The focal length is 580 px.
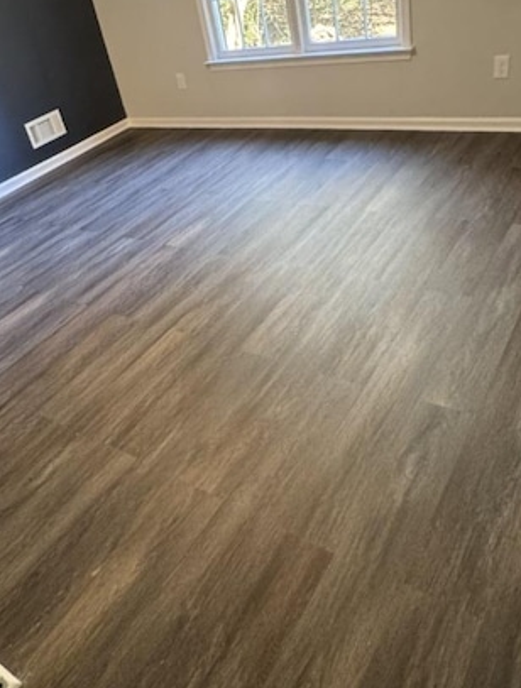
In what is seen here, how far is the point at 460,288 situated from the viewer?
7.66 feet

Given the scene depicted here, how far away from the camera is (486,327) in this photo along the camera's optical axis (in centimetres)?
213

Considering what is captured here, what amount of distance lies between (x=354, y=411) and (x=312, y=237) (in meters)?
1.21

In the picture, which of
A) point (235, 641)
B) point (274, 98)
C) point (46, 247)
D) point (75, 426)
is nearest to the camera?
point (235, 641)

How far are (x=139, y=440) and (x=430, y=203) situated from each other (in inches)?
74.2

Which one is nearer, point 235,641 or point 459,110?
point 235,641

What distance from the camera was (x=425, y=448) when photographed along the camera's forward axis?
1.76m

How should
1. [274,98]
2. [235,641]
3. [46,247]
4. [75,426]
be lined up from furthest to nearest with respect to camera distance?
[274,98] > [46,247] > [75,426] > [235,641]

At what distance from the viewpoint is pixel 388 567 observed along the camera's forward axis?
150 centimetres

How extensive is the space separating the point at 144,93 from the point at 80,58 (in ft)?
1.93

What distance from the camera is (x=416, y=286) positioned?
2389mm

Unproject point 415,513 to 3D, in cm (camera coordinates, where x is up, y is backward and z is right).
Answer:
(-44, -160, 40)

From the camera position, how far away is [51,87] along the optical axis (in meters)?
4.43

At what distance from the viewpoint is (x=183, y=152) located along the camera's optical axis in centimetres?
425

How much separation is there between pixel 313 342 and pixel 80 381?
943 millimetres

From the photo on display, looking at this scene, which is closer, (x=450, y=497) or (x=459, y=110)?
(x=450, y=497)

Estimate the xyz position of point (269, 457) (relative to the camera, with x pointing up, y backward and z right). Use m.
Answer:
(-0.34, -1.83, 0.02)

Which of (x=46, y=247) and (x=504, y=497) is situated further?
(x=46, y=247)

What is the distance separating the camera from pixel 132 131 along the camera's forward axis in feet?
16.4

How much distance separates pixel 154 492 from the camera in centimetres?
180

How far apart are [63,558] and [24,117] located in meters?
3.77

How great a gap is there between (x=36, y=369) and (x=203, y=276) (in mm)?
876

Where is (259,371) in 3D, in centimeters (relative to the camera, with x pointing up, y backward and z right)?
(-9, -217, -1)
